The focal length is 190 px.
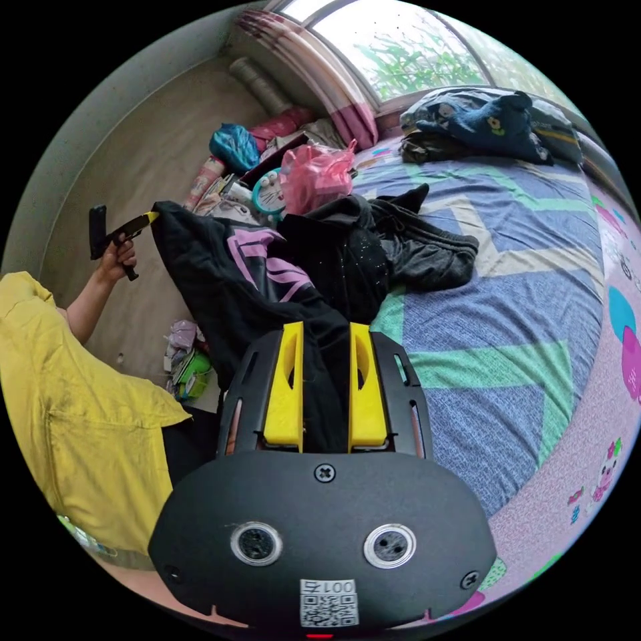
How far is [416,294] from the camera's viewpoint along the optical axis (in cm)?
25.2

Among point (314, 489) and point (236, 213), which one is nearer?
point (314, 489)

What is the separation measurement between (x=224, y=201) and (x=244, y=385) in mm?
1044

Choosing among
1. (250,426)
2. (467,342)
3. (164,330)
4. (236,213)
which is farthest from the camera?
(164,330)

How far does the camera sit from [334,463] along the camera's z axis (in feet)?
0.15

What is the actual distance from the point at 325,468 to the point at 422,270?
10.75 inches

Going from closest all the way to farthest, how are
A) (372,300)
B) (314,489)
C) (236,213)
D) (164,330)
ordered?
(314,489) < (372,300) < (236,213) < (164,330)

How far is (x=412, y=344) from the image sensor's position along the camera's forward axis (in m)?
0.23

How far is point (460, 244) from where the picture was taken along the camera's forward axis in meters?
0.22

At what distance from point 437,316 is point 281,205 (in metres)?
0.84

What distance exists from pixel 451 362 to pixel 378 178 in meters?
0.67

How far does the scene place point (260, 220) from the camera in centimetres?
81.9

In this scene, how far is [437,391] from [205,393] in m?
2.27

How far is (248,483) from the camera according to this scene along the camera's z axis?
3.9 cm

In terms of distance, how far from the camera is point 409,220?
285 mm

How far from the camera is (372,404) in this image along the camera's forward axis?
0.07 metres

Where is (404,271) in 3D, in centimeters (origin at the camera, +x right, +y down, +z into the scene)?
(12.1, -8.4, 25.9)

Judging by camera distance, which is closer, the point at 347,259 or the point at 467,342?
the point at 467,342

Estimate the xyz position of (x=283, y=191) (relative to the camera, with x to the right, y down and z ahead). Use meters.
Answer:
(-0.170, -0.575, 0.663)

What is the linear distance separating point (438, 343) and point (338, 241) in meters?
0.22

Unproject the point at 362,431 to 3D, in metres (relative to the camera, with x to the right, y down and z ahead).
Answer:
(0.014, 0.037, 0.061)

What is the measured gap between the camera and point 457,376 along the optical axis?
0.18m
